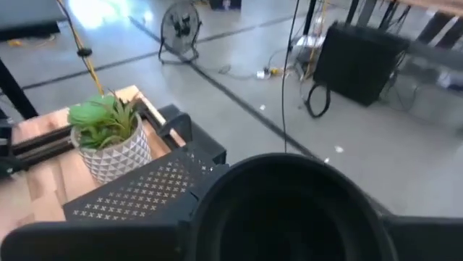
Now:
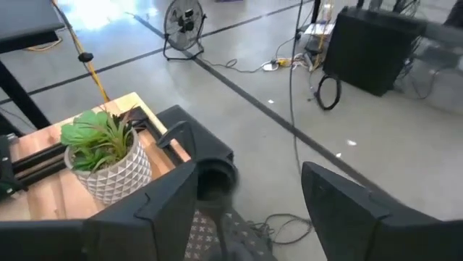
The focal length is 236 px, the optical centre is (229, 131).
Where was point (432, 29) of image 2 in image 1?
[414, 46]
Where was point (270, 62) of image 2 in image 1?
[263, 70]
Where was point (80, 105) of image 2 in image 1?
[73, 101]
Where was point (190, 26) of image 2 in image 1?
[186, 31]
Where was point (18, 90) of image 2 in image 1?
[11, 83]
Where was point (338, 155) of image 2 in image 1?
[326, 160]
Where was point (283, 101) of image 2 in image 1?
[275, 107]
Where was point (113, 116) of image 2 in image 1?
[119, 100]
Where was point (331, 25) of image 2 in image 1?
[322, 37]
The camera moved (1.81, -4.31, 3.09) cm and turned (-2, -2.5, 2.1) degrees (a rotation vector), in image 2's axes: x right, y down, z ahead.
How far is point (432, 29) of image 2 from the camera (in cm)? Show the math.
Match in image 1: (414, 46)
Lens distortion: small
With the camera's turn undone = (414, 46) rotated by (2, 2.5, -2.1) degrees = (430, 26)
Disparity in y = 26 − 29 = -3 px, too small to triangulate
Depth by eye ≈ 179.2 cm
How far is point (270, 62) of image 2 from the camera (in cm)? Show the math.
Match in image 1: (263, 70)
Lens distortion: small
With the camera's turn undone = (263, 70) rotated by (2, 2.5, -2.1) degrees = (272, 59)
Disparity in y = 59 − 62 = -3 px, too small to triangulate
Depth by eye ≈ 253.5 cm
